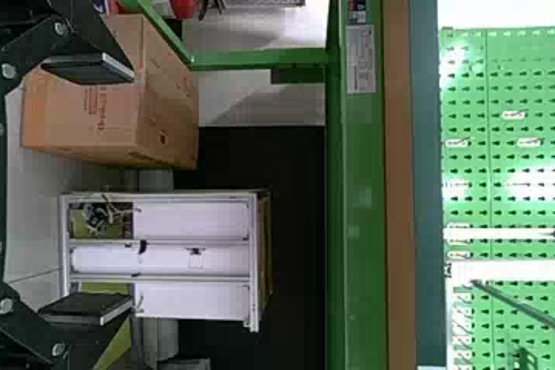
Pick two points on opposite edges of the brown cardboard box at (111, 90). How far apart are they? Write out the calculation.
True span ≈ 46.2 cm
Edges: (26, 87), (197, 93)
Apparent span = √((197 - 26)² + (93 - 87)²) = 171 px
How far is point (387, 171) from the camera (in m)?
0.457
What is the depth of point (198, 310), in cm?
88.7
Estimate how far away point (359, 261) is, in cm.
47.3
